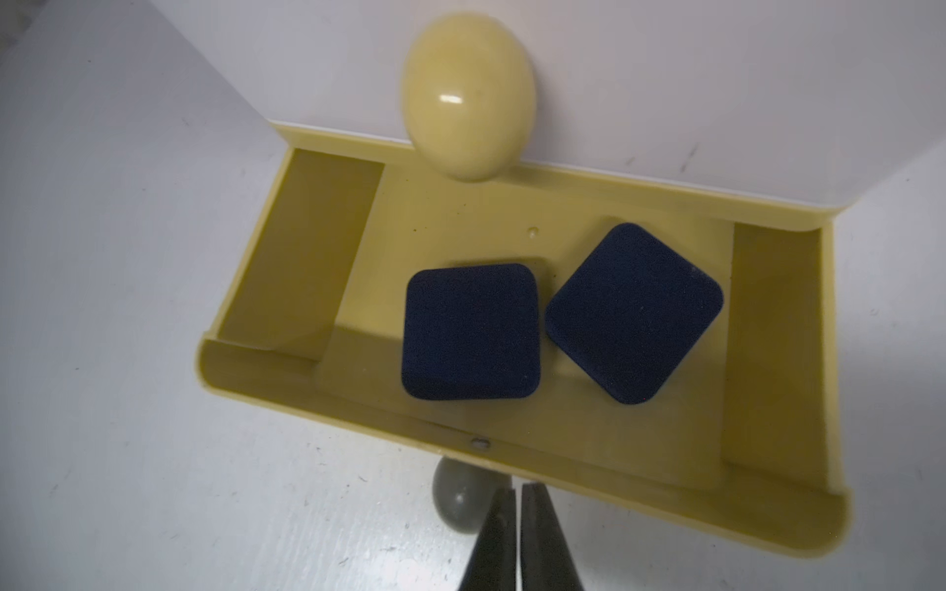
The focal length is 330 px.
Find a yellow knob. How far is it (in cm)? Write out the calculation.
Position in the image: (468, 84)
Edge pixels: (401, 97), (535, 97)
Size in pixels = 535 − 401 = 134 px
True size ≈ 2.8 cm
Depth = focal length × true size ÷ size in pixels = 330 × 2.8 ÷ 134 = 6.9 cm
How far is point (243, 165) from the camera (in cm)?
22.0
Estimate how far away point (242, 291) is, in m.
0.13
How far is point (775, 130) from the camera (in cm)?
7.4
